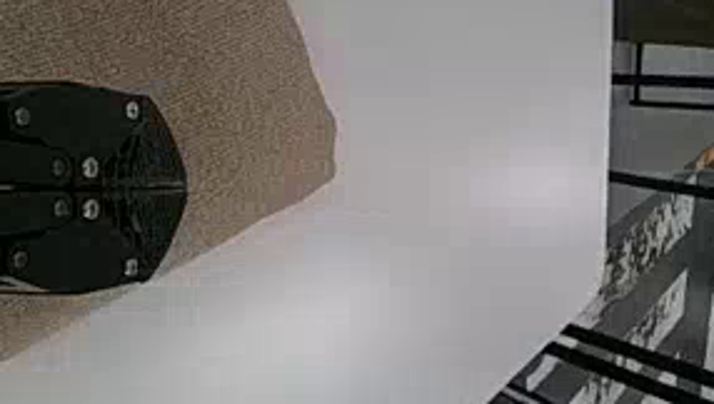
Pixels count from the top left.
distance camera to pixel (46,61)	8.2 inches.
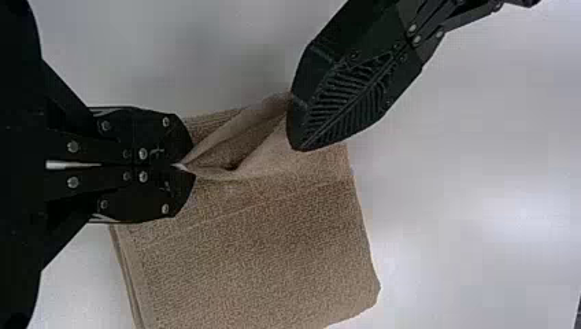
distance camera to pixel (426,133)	11.9 inches.
